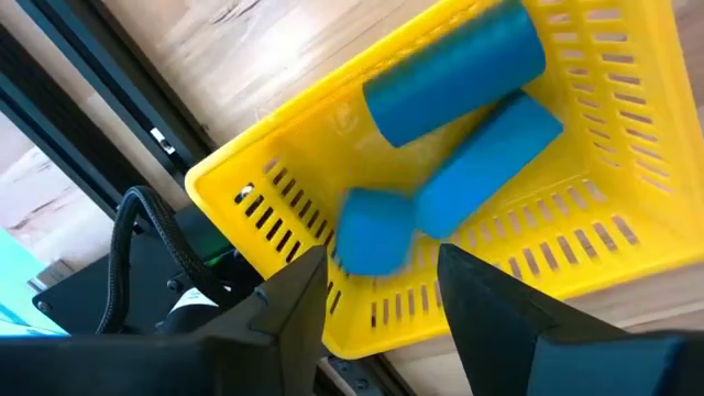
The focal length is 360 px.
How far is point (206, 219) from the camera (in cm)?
18.4
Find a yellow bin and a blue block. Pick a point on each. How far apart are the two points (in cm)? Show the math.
Yellow bin: pixel (590, 224), depth ≈ 14.7 cm
Blue block: pixel (519, 130), depth ≈ 14.2 cm
Difference in the image plane ≈ 5.0 cm
Depth difference = 14.7 − 14.2 = 0.5 cm
Total distance = √(difference in the image plane² + depth difference²) = √(5.0² + 0.5²) = 5.0 cm
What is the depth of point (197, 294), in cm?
17.6
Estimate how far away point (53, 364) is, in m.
0.035
